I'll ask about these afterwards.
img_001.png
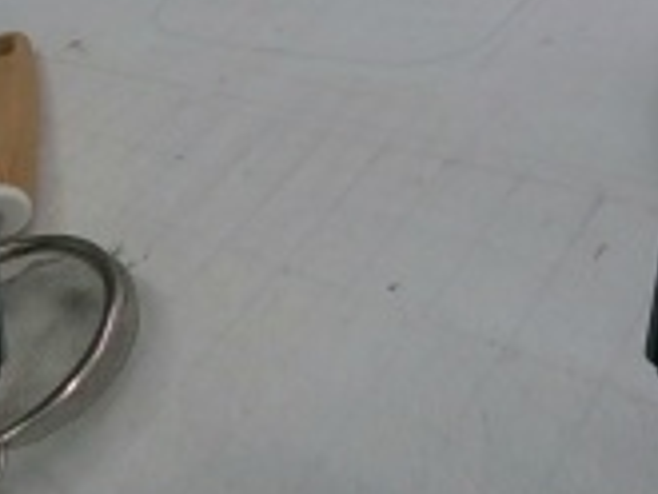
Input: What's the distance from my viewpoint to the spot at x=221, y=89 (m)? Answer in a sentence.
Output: The camera is separated from the spot at x=221, y=89 by 0.277 m.
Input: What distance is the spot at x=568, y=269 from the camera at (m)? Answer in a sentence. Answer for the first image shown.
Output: Seen from the camera, the spot at x=568, y=269 lies at a depth of 0.190 m.
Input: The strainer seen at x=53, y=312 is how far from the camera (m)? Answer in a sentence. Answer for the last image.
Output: The distance between the lens and the strainer seen at x=53, y=312 is 0.220 m.
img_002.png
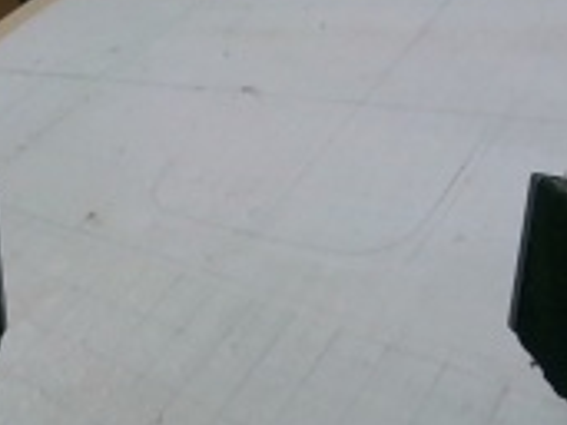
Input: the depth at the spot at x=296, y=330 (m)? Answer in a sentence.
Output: From the viewpoint of this photo, the spot at x=296, y=330 is 0.265 m away.
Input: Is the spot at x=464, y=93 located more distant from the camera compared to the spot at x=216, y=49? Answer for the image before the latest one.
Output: no
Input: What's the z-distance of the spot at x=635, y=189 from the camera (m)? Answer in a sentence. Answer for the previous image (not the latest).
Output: The picture puts the spot at x=635, y=189 at a depth of 0.202 m.
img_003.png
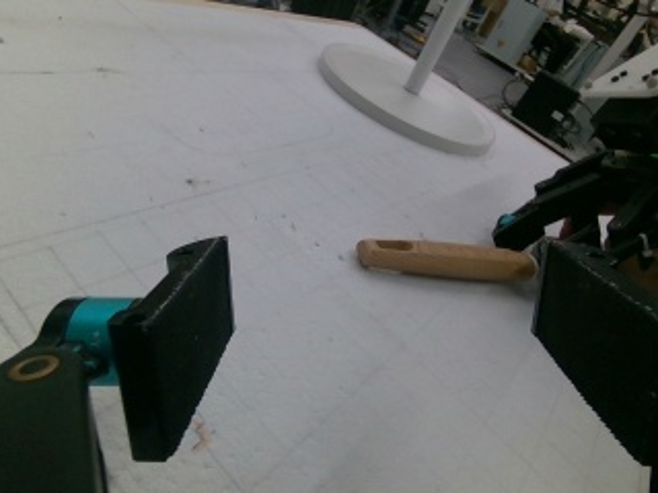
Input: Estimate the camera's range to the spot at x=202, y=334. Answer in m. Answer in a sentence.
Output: From where the picture was taken, the spot at x=202, y=334 is about 0.083 m away.
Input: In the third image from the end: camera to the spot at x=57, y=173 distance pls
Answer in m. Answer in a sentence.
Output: The camera is separated from the spot at x=57, y=173 by 0.267 m.
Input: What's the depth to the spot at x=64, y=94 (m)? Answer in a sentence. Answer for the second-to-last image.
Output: Seen from the camera, the spot at x=64, y=94 lies at a depth of 0.488 m.
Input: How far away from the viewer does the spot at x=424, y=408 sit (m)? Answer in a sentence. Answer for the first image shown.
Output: The distance between the lens and the spot at x=424, y=408 is 0.174 m.
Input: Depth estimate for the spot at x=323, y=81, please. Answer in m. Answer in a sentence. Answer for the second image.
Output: From where the picture was taken, the spot at x=323, y=81 is about 0.399 m away.
